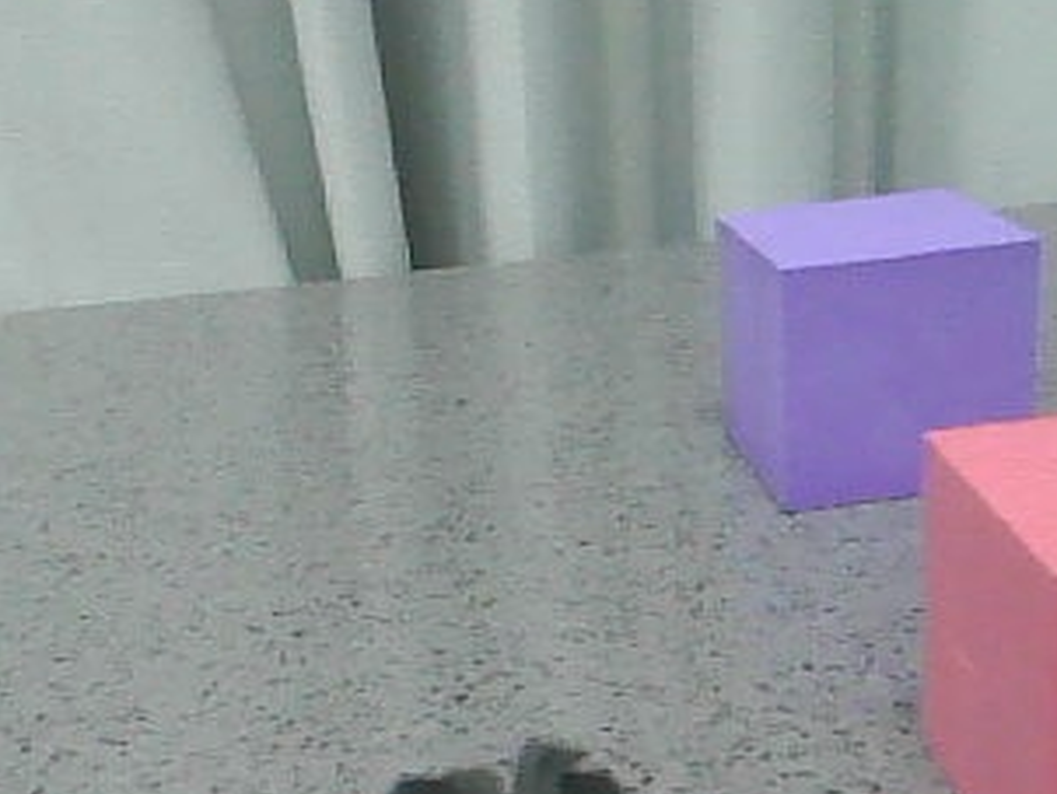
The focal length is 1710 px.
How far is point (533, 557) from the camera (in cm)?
39.3
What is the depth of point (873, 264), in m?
0.384
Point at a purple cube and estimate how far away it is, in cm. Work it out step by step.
Location: (883, 320)
Opposite edges: (727, 355), (1038, 342)
Size in pixels = √((1038 - 727)² + (355 - 342)²) = 311 px
True size ≈ 7.6 cm
Depth = focal length × true size / size in pixels = 1710 × 7.6 / 311 = 41.8 cm
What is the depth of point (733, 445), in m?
0.448
